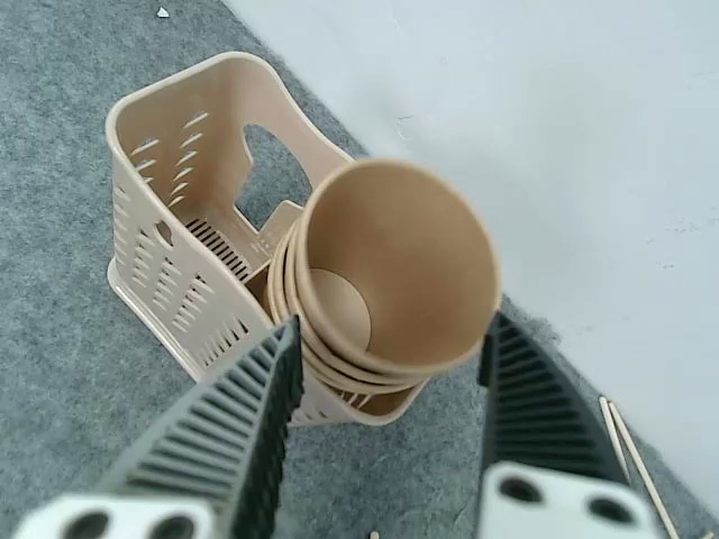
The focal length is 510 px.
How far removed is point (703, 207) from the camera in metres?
0.306

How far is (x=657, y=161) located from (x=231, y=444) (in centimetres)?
31.1

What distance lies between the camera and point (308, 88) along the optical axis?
1.420ft

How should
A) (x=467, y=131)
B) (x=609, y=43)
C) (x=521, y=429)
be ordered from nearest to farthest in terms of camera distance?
(x=521, y=429), (x=609, y=43), (x=467, y=131)

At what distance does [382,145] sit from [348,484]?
26.3 centimetres

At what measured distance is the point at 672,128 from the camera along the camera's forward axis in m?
0.291

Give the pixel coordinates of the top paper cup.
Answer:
[393,258]

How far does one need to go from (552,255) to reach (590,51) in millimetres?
152

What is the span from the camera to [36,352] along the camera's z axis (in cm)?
28.5

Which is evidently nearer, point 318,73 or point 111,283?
point 111,283

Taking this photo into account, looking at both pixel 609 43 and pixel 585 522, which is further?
pixel 609 43

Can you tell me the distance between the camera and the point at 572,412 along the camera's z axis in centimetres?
9.5

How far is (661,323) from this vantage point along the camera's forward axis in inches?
14.61

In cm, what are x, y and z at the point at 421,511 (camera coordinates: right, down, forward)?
(4.4, 16.6, 35.0)

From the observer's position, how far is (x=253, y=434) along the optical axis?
0.093 m

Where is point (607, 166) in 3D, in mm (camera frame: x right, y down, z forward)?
(160, -66, 326)

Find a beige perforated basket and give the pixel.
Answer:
(170, 225)

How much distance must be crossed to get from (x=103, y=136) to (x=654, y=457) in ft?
1.701

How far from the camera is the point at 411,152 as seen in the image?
410 millimetres
